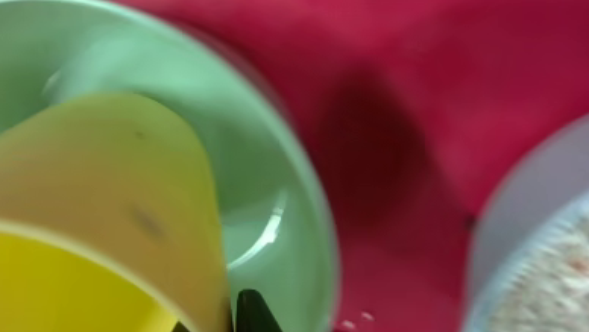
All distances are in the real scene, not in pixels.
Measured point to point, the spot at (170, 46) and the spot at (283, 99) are 34mm apart.
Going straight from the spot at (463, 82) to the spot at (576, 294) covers 60mm.
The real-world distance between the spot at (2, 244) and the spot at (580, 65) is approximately 142mm.
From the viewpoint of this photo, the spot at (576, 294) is 136mm away.
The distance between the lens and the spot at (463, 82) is 130mm.
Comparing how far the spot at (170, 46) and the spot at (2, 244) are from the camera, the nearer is the spot at (2, 244).
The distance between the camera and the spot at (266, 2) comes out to 127mm.
